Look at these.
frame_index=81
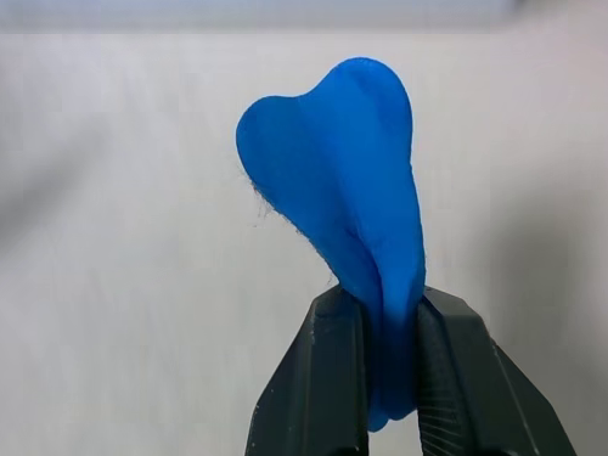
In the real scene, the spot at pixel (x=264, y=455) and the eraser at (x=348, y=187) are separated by 0.05 m, point to point.
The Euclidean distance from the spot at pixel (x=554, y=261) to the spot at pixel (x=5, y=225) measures 0.22 m.
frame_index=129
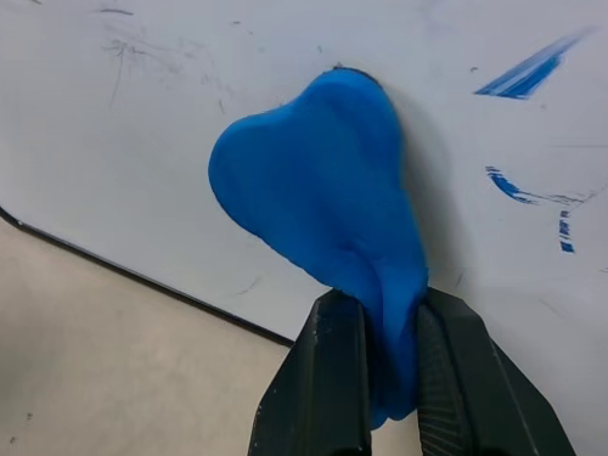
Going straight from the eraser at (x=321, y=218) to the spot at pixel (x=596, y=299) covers 0.06 m.
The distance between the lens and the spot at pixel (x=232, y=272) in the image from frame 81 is 0.18 m.
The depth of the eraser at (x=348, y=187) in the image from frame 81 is 0.09 m.
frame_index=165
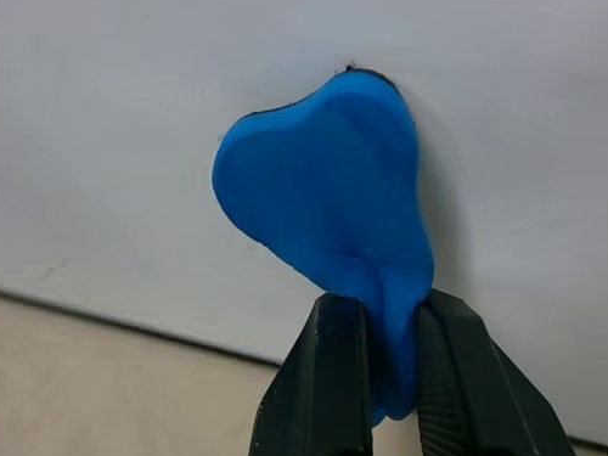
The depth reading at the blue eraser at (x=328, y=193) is 0.08 m.
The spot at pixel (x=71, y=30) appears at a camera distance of 0.09 m.
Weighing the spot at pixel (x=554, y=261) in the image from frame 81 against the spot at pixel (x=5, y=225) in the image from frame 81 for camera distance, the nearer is the spot at pixel (x=554, y=261) in the image from frame 81.
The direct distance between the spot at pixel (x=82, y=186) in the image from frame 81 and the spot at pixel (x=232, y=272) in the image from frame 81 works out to 0.08 m.
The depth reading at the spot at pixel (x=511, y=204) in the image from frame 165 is 0.09 m.
